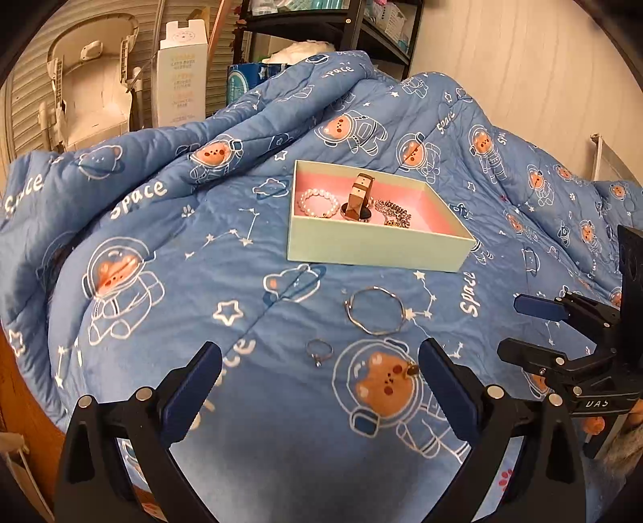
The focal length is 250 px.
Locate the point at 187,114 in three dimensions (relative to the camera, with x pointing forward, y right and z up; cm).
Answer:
(41.0, -29.9, 34.9)

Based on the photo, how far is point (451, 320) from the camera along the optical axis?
206 millimetres

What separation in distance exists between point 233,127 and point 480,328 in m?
0.392

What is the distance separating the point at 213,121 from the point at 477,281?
0.422m

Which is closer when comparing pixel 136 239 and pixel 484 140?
pixel 136 239

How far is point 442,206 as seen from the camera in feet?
0.947

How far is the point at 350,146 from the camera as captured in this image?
0.350 meters

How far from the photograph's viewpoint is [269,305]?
0.186 metres

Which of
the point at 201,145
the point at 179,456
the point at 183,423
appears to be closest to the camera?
the point at 183,423

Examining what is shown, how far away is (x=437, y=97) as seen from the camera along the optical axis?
0.347m

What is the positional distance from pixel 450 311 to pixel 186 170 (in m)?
0.328

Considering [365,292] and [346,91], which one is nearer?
[365,292]

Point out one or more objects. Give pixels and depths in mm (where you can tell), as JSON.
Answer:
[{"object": "watch", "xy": [356, 200], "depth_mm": 262}, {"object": "bangle", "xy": [375, 310]}, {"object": "open box", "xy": [374, 245], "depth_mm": 223}, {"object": "small ring", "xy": [318, 350]}, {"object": "blue space-print quilt", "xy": [201, 261], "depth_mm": 199}]

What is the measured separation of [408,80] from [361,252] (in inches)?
14.77

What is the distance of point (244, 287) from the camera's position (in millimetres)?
193

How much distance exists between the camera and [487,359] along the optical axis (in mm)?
178

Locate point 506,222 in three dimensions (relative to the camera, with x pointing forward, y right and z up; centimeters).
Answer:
(40.6, 39.2, 10.2)

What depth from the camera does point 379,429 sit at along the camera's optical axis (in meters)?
0.128
